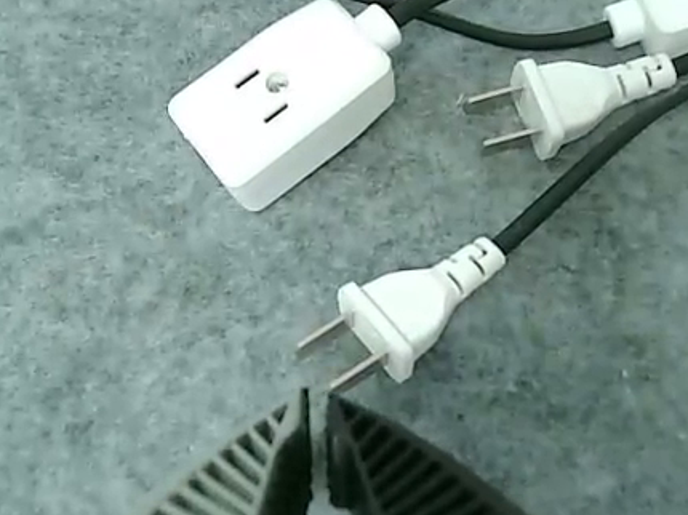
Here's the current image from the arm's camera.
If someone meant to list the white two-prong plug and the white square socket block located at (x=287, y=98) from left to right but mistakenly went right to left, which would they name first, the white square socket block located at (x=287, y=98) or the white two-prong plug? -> The white two-prong plug
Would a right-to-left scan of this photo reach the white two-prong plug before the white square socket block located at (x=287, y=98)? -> Yes
